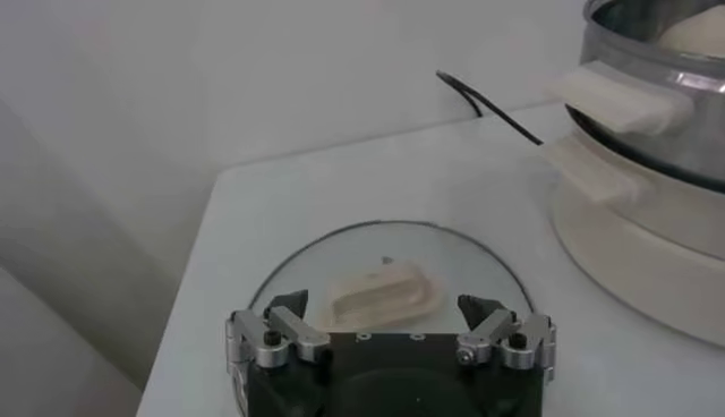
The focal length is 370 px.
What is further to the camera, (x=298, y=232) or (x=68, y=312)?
(x=68, y=312)

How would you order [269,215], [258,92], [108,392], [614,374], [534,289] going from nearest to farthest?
1. [614,374]
2. [534,289]
3. [269,215]
4. [258,92]
5. [108,392]

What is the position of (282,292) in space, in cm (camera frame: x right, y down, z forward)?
(-8.6, 8.7, 39.2)

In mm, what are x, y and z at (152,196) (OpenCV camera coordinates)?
(-358, -23, 624)

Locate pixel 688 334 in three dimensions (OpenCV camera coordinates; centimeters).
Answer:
(26.5, 10.2, 30.2)

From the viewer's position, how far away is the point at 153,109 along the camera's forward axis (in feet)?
1.78

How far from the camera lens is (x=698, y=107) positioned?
21.9 cm

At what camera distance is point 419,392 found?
0.13 meters

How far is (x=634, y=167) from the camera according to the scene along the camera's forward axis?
0.855 feet

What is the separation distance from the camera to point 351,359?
0.15 metres

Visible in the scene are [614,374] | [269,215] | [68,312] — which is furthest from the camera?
[68,312]

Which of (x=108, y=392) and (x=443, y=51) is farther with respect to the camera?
(x=108, y=392)

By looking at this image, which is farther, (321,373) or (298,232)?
(298,232)

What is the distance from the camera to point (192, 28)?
0.49 meters

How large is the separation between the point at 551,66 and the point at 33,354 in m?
0.87

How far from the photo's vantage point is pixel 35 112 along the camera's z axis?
0.52m

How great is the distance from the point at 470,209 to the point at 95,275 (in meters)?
0.70

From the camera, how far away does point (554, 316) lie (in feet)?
1.09

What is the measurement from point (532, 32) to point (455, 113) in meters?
0.16

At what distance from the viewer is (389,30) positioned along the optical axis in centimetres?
52.9

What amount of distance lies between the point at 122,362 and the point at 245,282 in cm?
68.9

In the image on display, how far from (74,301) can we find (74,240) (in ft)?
0.56

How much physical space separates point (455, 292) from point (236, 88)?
16.58 inches
